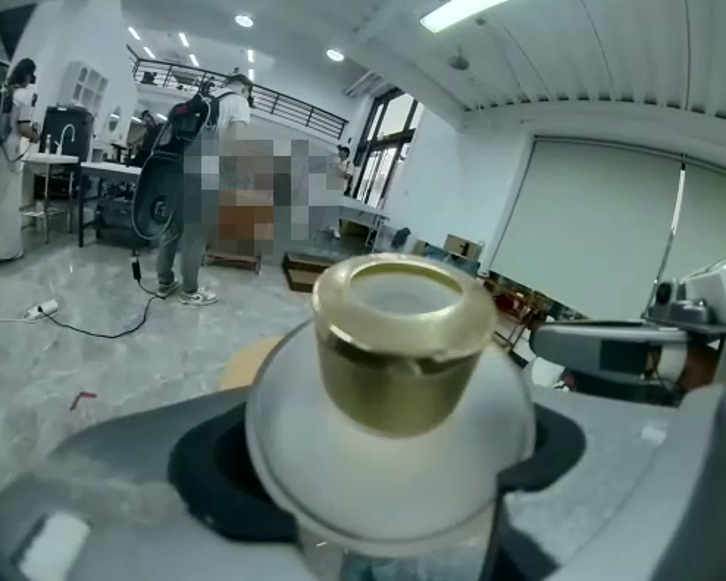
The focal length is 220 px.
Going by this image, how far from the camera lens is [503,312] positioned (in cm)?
202.1

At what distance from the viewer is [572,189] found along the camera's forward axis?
154.8 centimetres

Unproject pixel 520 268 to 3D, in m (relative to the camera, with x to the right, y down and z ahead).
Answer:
(1.707, -0.207, 2.072)

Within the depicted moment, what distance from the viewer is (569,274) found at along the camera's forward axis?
5.433 ft

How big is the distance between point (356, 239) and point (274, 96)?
5281 mm

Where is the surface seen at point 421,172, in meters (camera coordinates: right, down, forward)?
(0.913, -1.859, 3.144)

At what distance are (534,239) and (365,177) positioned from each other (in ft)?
13.969

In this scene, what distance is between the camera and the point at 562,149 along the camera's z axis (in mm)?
1561

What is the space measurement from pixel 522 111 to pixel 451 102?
0.967 meters

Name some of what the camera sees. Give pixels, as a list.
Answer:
- small container [391, 371]

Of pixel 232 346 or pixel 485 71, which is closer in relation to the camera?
pixel 232 346

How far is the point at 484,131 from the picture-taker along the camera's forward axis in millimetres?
2188

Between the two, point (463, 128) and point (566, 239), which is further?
point (463, 128)

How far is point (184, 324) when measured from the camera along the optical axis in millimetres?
1171

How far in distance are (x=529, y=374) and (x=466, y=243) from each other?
159.7cm

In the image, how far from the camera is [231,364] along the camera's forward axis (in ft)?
1.840

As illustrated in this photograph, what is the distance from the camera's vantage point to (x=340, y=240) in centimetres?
346.8

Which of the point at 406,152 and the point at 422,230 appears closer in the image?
the point at 422,230
